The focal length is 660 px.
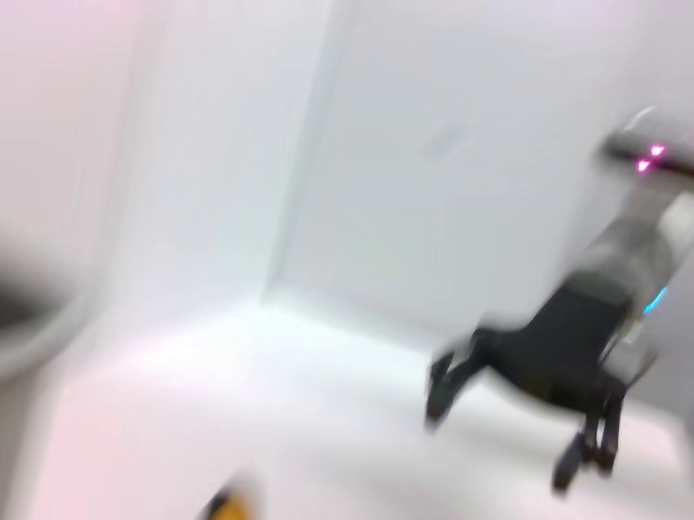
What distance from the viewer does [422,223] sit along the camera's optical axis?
0.90 metres

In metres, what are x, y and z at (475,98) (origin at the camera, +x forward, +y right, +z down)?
(0.868, 0.177, -0.216)

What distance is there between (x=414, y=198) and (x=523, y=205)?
0.469 ft

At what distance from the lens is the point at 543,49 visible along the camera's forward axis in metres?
0.85

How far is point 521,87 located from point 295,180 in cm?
32.1

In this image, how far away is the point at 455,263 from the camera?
35.40 inches

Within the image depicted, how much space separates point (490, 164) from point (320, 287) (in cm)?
28.6

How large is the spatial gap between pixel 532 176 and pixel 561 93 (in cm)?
10.9

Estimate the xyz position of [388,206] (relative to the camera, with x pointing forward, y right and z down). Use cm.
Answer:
(90.1, 6.7, -7.7)

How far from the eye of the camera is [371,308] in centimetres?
92.6

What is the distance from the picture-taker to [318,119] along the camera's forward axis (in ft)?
2.94

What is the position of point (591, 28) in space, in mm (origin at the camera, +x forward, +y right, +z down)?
(841, 317, -296)

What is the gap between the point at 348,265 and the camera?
92.0cm

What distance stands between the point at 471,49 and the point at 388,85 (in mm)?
114

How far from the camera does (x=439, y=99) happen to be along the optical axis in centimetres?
87.4

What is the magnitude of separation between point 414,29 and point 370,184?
0.682 ft

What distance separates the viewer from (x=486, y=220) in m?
0.89

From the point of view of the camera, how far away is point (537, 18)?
2.776 feet
